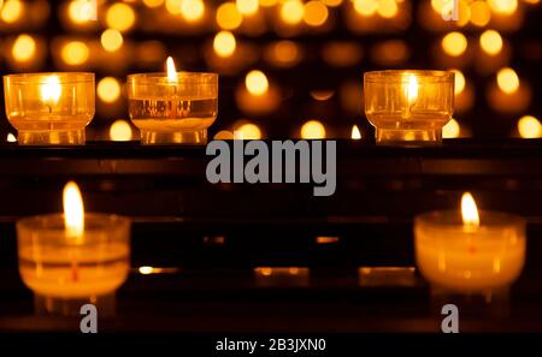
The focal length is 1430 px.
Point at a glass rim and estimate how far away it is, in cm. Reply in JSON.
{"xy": [405, 78], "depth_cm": 89.3}
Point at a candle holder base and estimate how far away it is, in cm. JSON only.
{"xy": [74, 305], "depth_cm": 76.3}
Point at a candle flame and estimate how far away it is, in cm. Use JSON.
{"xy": [74, 210], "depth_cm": 76.8}
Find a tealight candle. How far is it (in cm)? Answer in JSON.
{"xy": [74, 256], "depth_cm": 74.5}
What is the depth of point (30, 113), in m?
0.900
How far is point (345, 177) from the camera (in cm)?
88.7
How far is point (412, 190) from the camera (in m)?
0.891
